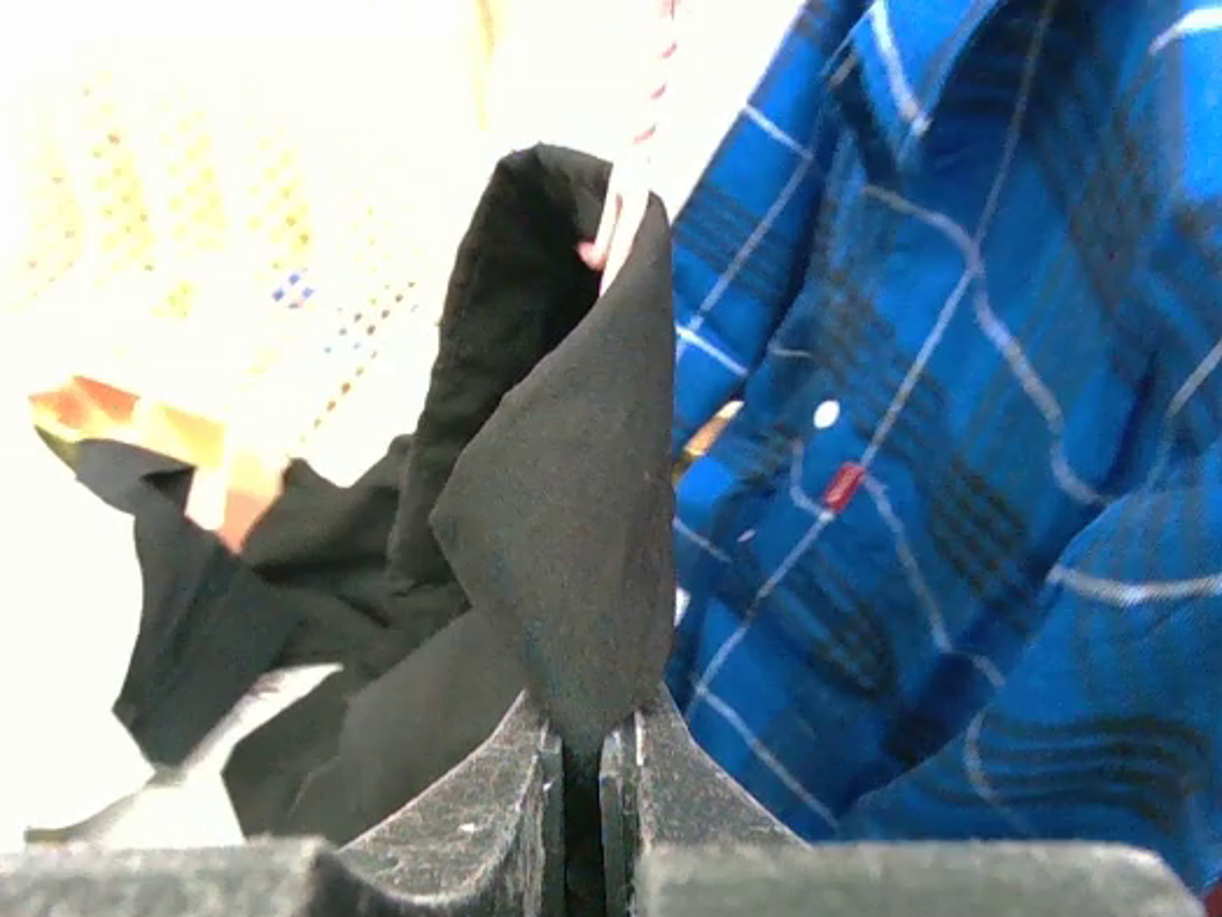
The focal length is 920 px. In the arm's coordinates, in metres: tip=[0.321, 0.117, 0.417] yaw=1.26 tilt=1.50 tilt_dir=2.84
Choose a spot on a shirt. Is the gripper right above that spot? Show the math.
Shirt: at (1062, 192)
Where the gripper would land: (596, 676)
Error right in the image ~ 0.129 m
Error up in the image ~ 0.165 m
Image right, in the arm's axes = (cos(yaw), sin(yaw)) = (cos(1.26), sin(1.26)) = (0.306, 0.952)
Image up, in the arm's axes = (-sin(yaw), cos(yaw)) = (-0.952, 0.306)
Move = error right * image right + error up * image up = 0.129 * (0.306, 0.952) + 0.165 * (-0.952, 0.306) = (-0.118, 0.173) m
Target = tip + move = (0.321, 0.117) + (-0.118, 0.173) = (0.203, 0.290) m
Length of the move = sqrt((-0.118)**2 + 0.173**2) = 0.209 m
Lined up (within 0.02 m)? 0.209 >= 0.02, so no
